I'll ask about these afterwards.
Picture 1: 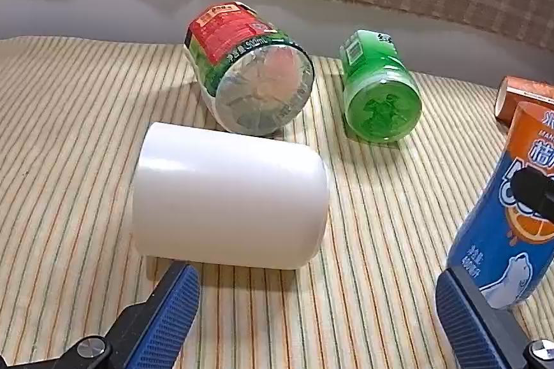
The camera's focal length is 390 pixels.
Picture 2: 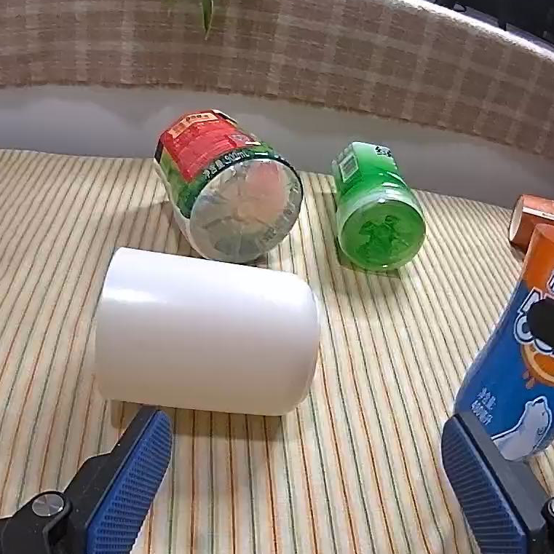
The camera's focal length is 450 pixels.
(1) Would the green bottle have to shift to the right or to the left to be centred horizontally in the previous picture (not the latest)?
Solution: Left.
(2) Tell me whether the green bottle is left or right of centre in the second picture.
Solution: Right.
